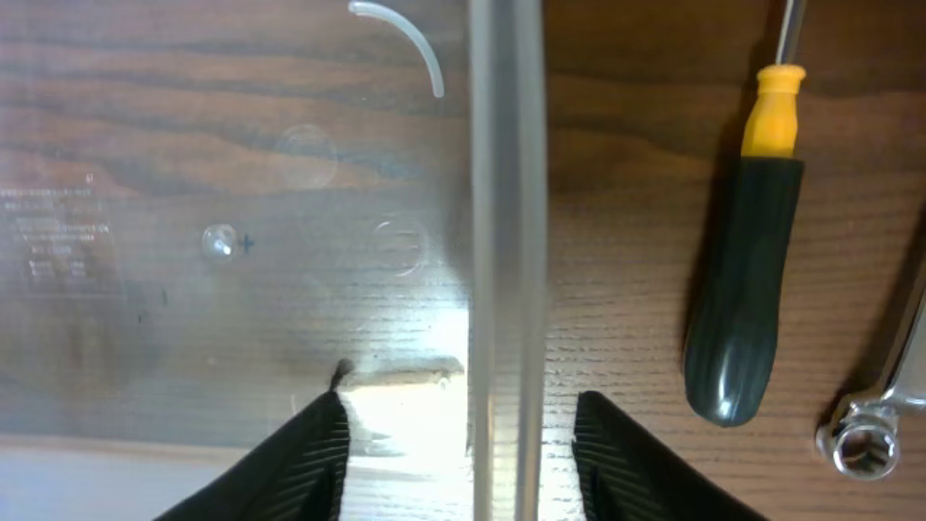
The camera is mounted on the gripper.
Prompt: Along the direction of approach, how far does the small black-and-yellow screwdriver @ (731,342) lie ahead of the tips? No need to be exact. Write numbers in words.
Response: Four centimetres

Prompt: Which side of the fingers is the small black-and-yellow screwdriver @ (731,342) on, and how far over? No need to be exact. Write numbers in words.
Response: Seven centimetres right

